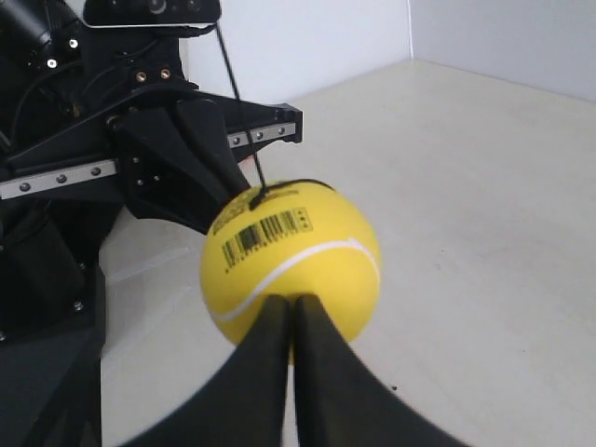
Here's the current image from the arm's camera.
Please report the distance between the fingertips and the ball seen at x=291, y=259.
I'd put it at 1.9 cm.
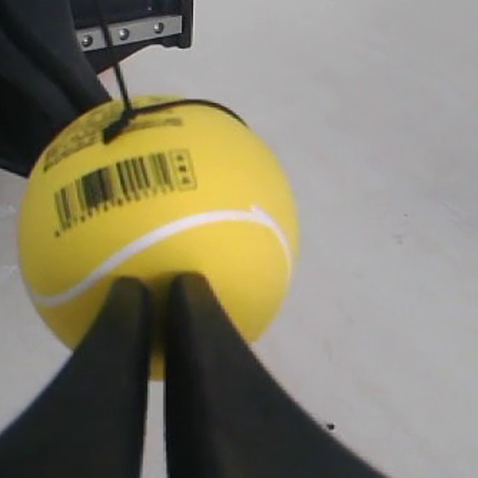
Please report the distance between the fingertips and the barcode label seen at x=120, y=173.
I'd put it at 2.7 cm.
